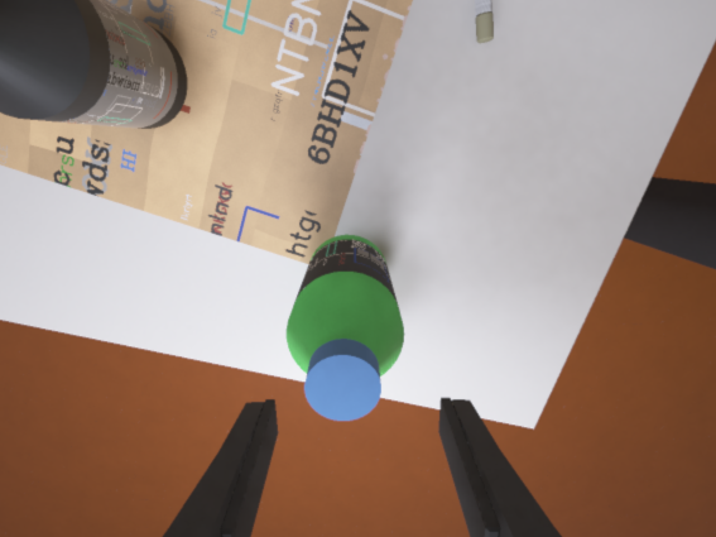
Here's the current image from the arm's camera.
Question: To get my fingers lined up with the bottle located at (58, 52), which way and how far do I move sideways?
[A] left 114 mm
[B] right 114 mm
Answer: [A] left 114 mm

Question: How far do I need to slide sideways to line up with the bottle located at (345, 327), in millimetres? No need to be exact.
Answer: Left 5 mm.

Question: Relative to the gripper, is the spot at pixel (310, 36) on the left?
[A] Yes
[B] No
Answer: [A] Yes

